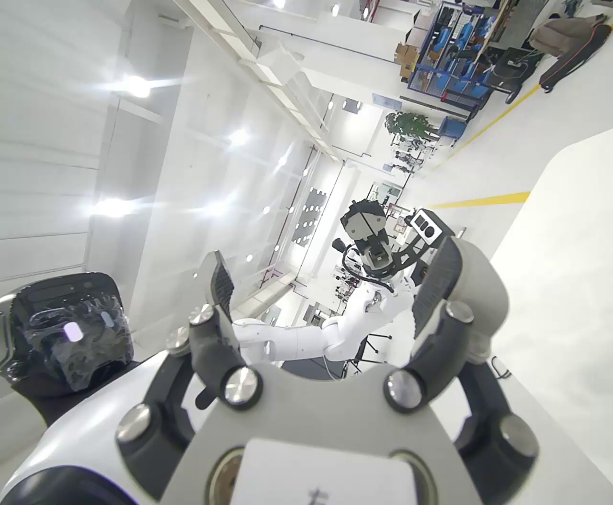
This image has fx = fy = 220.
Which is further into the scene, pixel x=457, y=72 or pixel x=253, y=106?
pixel x=253, y=106
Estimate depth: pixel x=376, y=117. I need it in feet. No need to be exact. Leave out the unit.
25
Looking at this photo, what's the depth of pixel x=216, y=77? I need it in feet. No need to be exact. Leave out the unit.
15
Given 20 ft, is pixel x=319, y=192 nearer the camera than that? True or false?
False
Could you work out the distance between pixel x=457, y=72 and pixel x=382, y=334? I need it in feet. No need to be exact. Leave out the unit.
16
